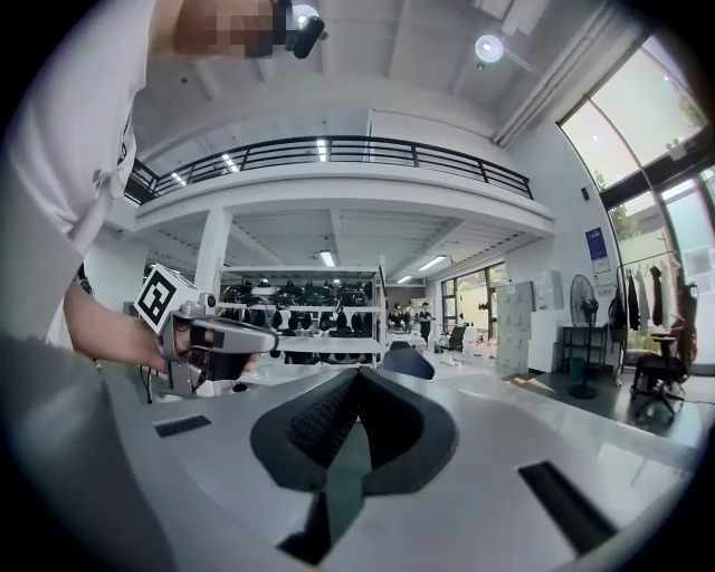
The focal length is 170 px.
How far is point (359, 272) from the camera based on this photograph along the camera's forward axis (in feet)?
6.23

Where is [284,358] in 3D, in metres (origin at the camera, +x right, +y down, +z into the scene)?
(-1.308, 1.294, 2.725)

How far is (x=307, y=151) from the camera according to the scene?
7.055 feet

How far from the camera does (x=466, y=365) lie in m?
3.40

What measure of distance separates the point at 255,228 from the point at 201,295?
3.39 meters

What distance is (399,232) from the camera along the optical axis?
10.431ft

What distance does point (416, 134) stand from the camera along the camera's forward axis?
7.925ft

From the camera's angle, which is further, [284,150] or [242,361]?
[284,150]

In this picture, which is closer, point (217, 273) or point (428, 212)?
point (217, 273)

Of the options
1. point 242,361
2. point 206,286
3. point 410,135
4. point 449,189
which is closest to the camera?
point 242,361

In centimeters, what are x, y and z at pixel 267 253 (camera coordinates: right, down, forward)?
(-227.9, -80.2, 392.5)

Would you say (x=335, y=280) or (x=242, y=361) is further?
(x=335, y=280)

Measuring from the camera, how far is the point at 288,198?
1.77 metres

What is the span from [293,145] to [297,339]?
299.5 cm

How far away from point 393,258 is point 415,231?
150.8cm

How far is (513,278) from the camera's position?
304.8 centimetres

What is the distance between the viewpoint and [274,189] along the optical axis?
178.0 centimetres

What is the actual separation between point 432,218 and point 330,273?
1.99 meters

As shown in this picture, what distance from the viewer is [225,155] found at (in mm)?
2004

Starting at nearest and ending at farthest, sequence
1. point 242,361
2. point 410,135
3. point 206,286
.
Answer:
1. point 242,361
2. point 206,286
3. point 410,135

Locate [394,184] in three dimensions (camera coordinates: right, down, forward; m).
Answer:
(0.442, -1.212, 1.856)

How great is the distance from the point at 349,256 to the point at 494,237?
3.52 m

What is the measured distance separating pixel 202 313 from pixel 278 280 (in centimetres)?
243.5
